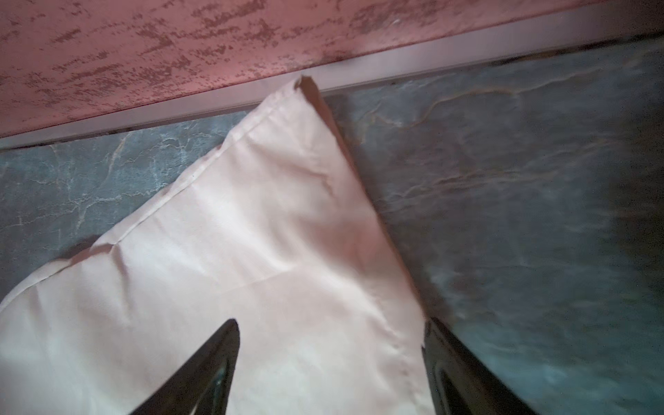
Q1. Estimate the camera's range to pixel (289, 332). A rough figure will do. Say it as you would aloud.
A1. fourteen centimetres

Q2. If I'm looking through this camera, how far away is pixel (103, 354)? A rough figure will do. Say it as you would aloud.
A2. eighteen centimetres

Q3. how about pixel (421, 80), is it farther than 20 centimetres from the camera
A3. no

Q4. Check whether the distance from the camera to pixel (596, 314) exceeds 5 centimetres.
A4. yes

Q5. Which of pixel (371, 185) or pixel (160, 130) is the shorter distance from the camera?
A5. pixel (371, 185)

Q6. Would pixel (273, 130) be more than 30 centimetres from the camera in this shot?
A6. no

